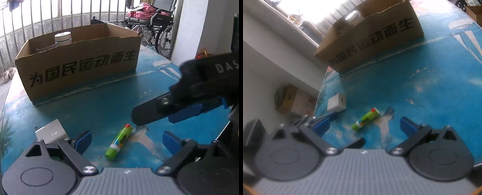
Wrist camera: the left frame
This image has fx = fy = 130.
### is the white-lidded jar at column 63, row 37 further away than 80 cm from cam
no

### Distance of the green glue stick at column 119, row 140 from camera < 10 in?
yes

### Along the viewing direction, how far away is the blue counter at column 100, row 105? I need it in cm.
27.0 cm from the camera.

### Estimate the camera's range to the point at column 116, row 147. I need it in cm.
It's roughly 18.0 cm from the lens.

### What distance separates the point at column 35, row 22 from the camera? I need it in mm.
Estimated at 1323 mm.

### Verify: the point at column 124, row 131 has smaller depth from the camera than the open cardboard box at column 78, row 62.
yes

